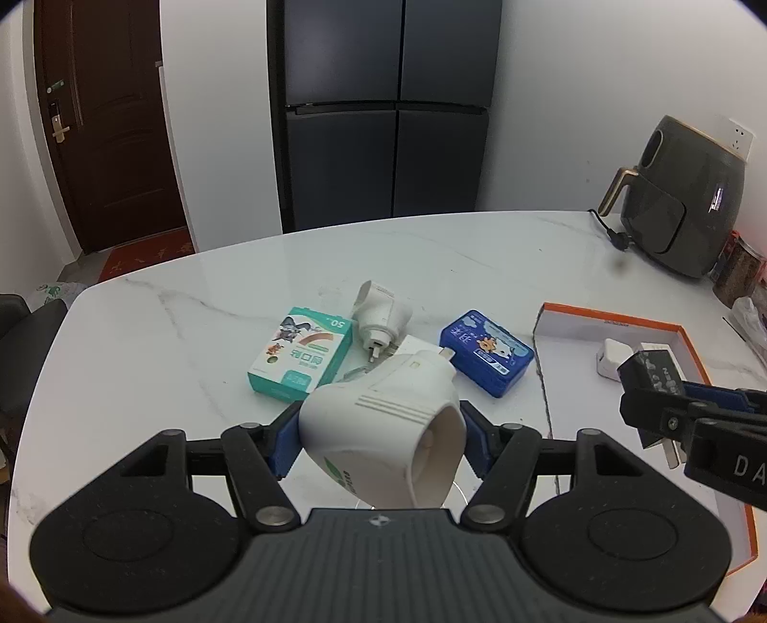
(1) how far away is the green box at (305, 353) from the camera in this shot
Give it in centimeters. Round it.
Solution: Close to 33 centimeters.
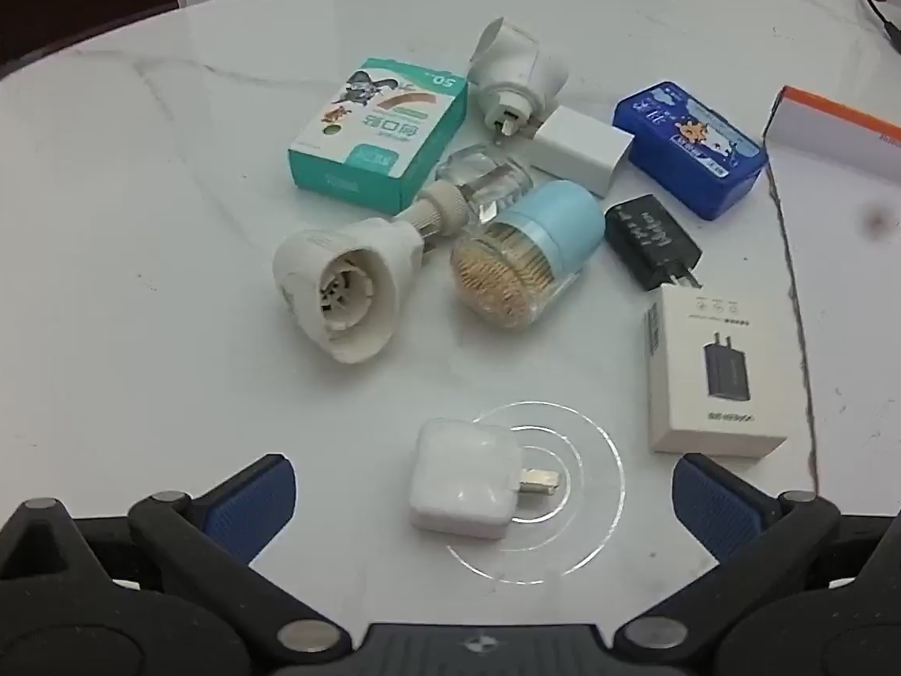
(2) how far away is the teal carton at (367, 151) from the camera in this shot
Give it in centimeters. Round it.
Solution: Close to 30 centimeters.
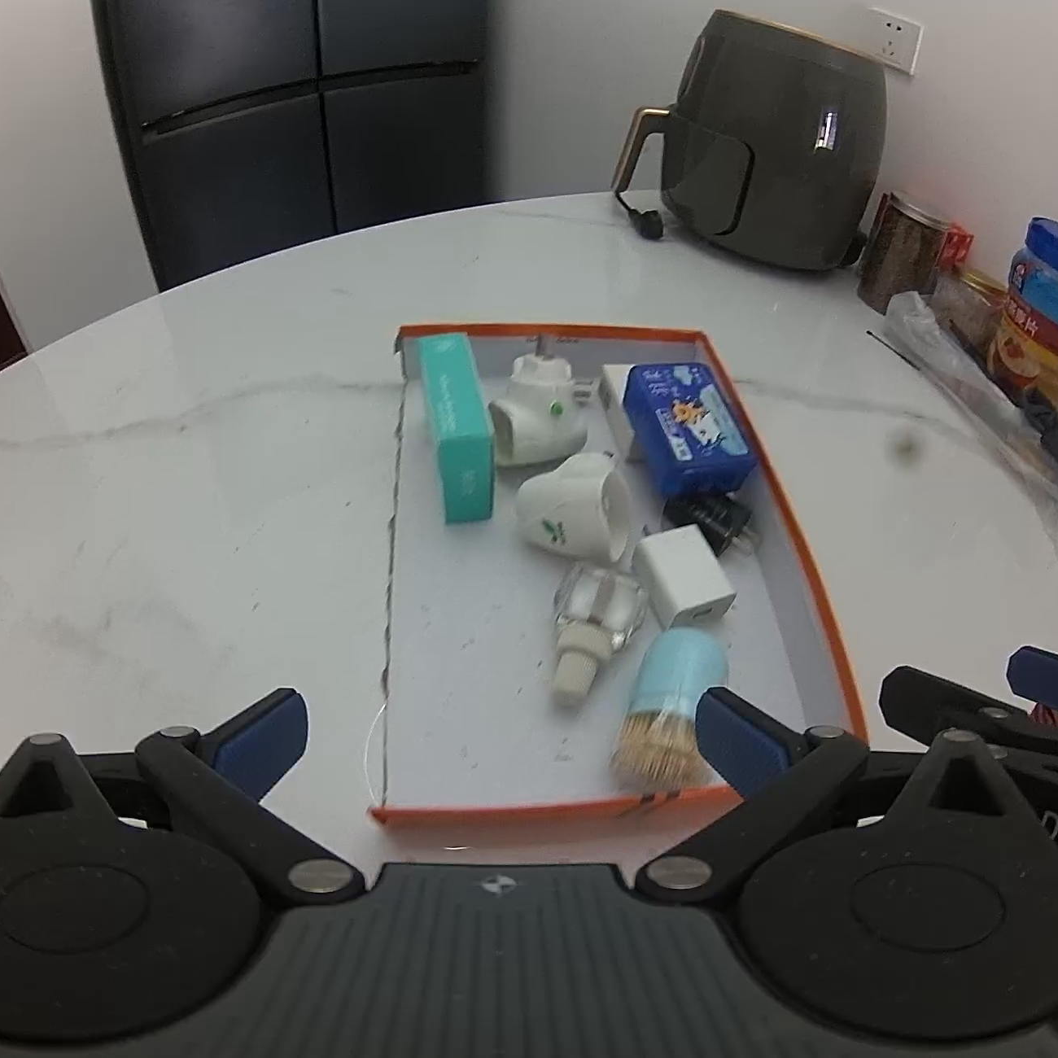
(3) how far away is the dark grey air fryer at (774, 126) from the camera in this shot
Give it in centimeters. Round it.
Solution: Close to 47 centimeters.
